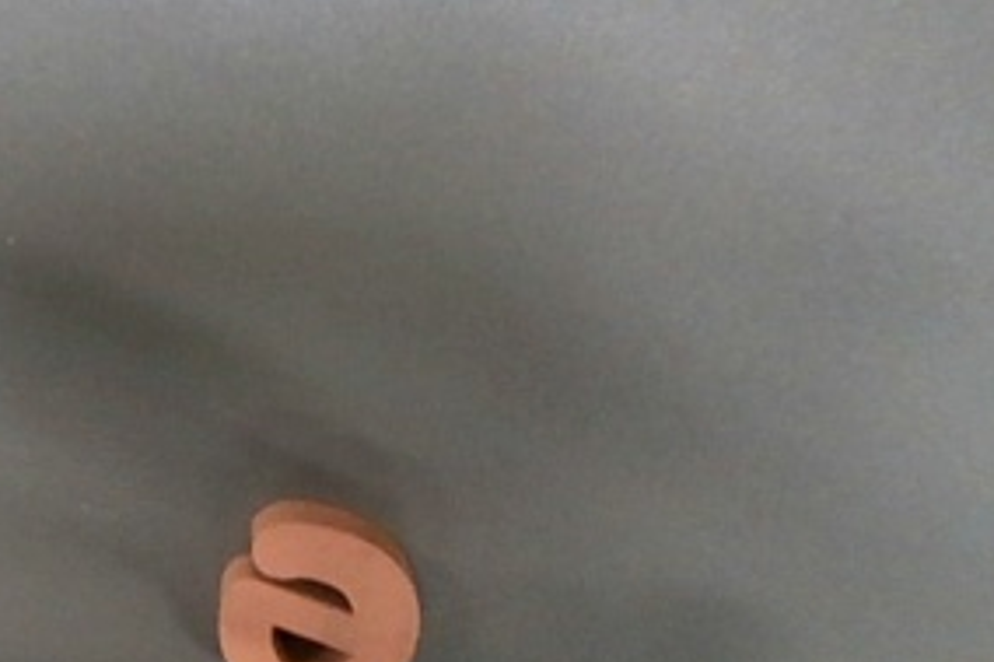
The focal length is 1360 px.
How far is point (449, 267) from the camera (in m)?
0.169
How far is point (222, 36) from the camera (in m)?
0.163
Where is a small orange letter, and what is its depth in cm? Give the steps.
Position in the image: (323, 600)
Edge pixels: (222, 609), (418, 609)
Size in the image = 418 − 222 = 196 px
Actual size ≈ 2.4 cm
Distance = focal length × actual size ÷ size in the image = 1360 × 2.4 ÷ 196 = 16.7 cm
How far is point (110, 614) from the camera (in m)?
0.176
